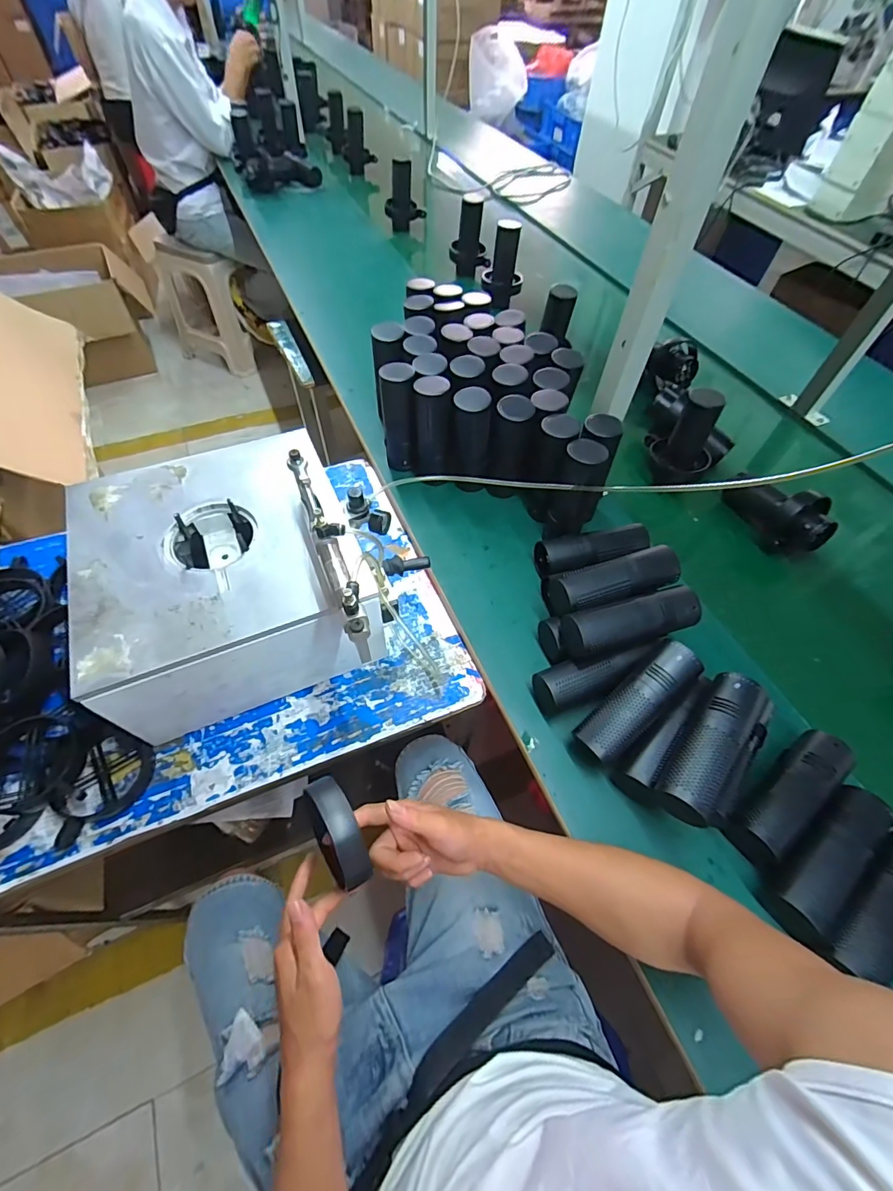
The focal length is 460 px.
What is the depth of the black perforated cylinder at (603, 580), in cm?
58.9
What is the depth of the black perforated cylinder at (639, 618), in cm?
56.7
